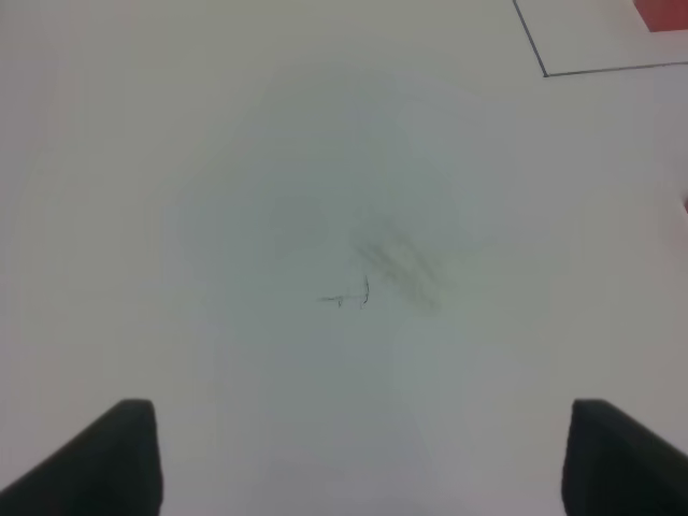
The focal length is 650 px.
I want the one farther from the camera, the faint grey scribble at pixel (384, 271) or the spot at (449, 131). The spot at (449, 131) is further.
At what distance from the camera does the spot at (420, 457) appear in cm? The camera is 34.5 cm from the spot at (420, 457).
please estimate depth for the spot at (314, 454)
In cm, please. I'd estimate 34.7 cm.
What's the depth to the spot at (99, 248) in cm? The depth is 41.8 cm.
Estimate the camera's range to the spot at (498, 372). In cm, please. Estimated at 37.1 cm.
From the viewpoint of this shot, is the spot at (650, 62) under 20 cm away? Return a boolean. false
